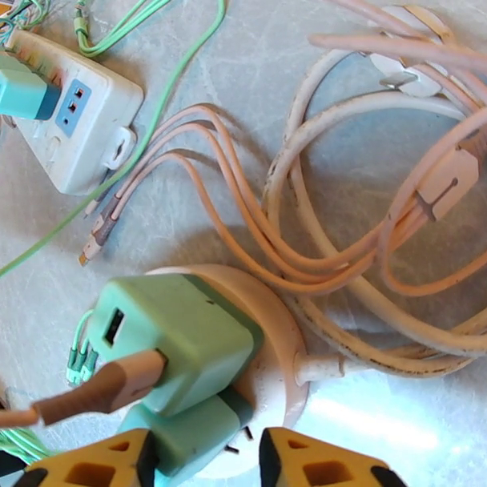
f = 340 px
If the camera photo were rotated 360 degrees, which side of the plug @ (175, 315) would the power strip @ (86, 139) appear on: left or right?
left
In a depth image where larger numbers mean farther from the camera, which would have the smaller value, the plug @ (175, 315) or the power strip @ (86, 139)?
the plug
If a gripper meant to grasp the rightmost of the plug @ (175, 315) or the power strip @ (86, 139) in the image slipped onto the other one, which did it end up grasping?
the power strip
